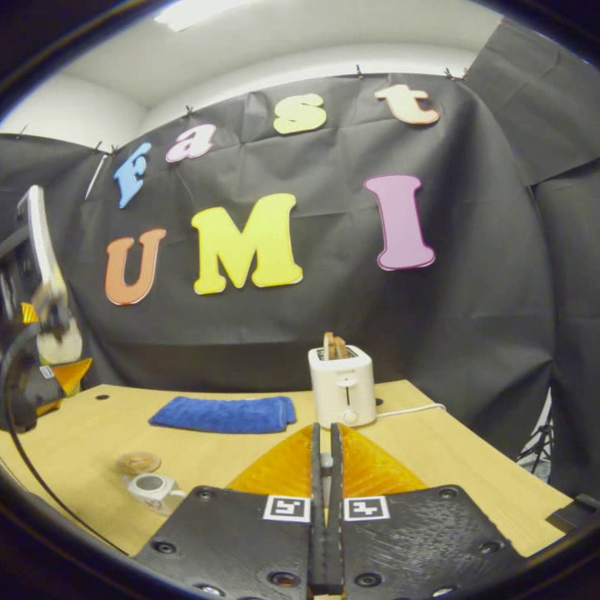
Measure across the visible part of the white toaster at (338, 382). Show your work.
Real size ≈ 12.2 cm
Edges: (312, 385), (373, 380)
Size in the image = √((373 - 312)² + (385 - 380)²) = 61 px
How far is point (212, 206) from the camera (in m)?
0.791
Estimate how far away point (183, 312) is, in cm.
77.3
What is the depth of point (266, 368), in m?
0.750
